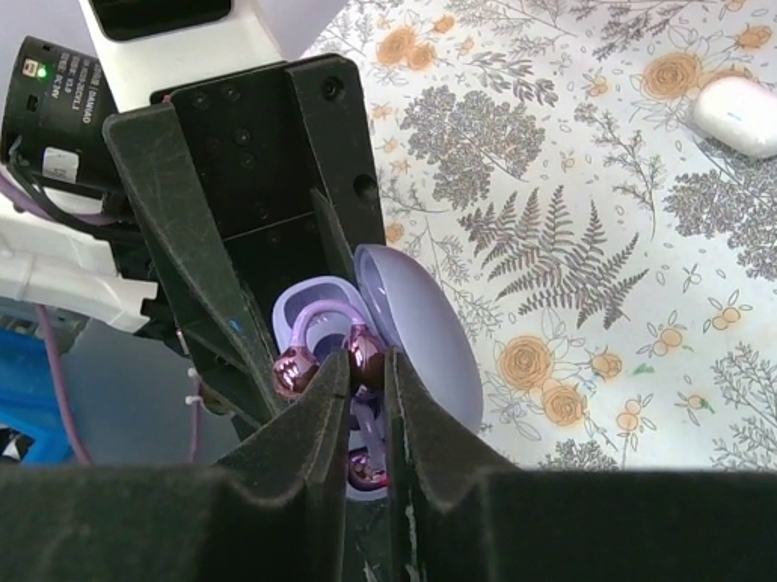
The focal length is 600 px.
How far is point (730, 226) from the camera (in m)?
0.381
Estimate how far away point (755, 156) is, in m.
0.376
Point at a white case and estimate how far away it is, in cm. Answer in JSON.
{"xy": [747, 116], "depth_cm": 37.3}
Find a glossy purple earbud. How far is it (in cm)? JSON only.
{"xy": [296, 371], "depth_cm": 14.6}
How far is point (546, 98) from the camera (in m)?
0.489
